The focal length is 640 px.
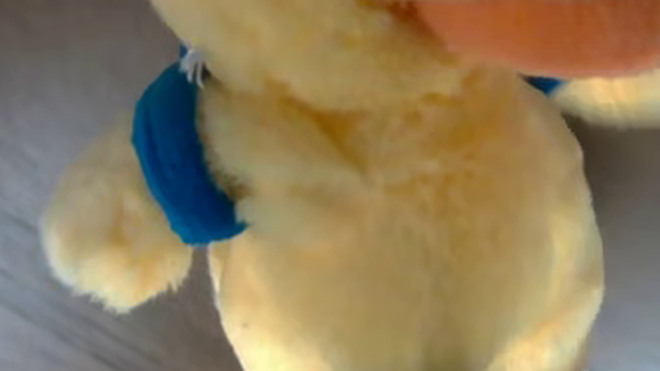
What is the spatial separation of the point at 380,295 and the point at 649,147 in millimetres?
91

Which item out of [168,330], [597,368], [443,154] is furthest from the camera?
[168,330]

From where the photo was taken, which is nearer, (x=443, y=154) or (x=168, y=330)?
(x=443, y=154)

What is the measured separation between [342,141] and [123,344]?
0.155m

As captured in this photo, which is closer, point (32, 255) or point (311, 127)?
point (311, 127)

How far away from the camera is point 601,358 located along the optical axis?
165 mm

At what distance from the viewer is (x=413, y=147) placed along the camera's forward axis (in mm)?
84

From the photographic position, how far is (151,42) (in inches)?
6.59

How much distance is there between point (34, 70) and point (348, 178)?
12.9 cm

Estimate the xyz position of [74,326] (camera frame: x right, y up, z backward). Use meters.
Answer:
(-0.080, -0.045, -0.216)

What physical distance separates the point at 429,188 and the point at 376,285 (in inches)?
0.57

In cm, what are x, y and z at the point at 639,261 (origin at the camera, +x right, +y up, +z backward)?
(7.7, -1.9, -15.1)

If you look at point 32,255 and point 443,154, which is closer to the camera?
point 443,154

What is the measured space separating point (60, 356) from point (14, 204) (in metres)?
0.055

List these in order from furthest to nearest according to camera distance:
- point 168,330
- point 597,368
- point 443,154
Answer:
point 168,330
point 597,368
point 443,154

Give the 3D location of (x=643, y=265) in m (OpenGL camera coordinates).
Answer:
(0.078, -0.020, -0.151)

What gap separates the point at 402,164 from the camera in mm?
84

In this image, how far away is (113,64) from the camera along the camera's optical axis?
6.82 inches

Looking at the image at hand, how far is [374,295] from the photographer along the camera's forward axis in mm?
82

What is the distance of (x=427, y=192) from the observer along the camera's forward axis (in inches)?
3.30

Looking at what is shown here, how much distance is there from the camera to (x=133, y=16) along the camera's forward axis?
0.545 ft

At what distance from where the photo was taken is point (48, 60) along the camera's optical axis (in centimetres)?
17.9
